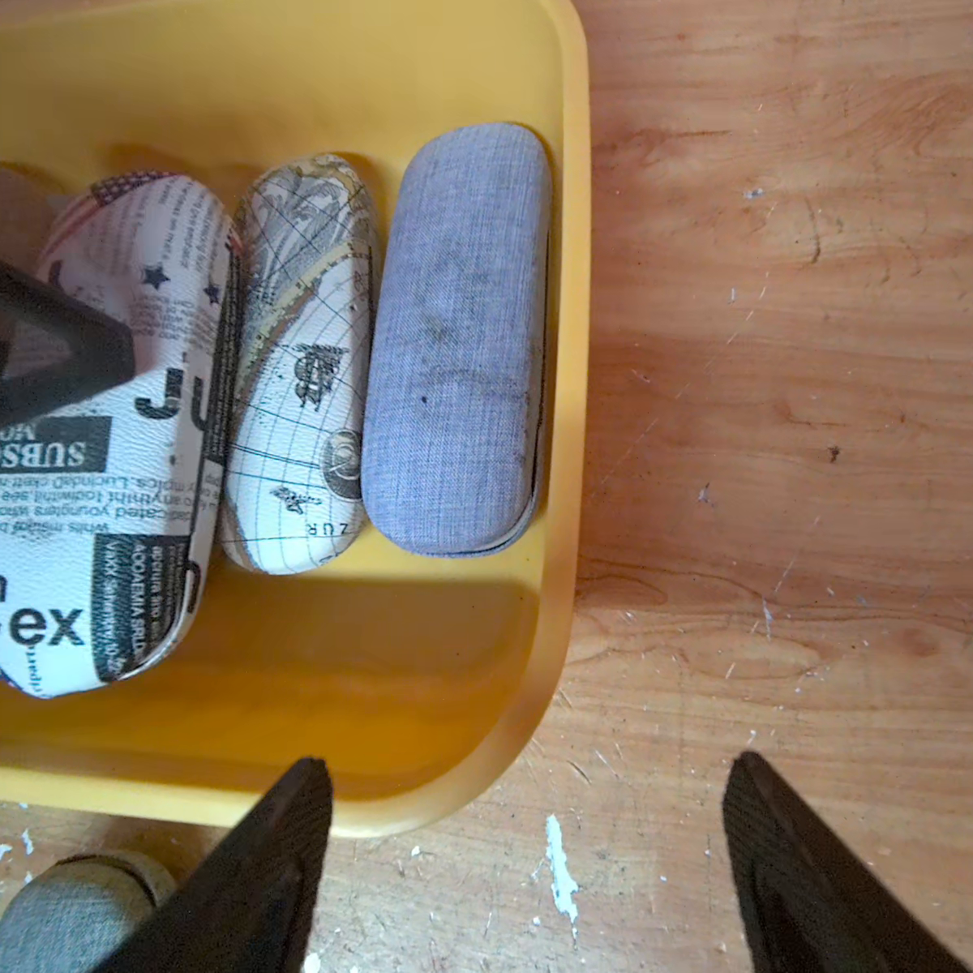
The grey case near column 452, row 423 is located 4.4 inches from the end effector's fingertips.
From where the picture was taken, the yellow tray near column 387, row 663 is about 8.0 inches away.
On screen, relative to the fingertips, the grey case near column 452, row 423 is higher.
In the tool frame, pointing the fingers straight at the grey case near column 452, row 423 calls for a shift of 1.1 inches to the left and 0.9 inches up.
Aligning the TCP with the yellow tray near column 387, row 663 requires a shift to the left.
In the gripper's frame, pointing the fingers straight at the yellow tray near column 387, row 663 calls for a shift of 2.2 inches to the left and 2.4 inches down.
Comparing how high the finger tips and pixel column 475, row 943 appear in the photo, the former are higher.
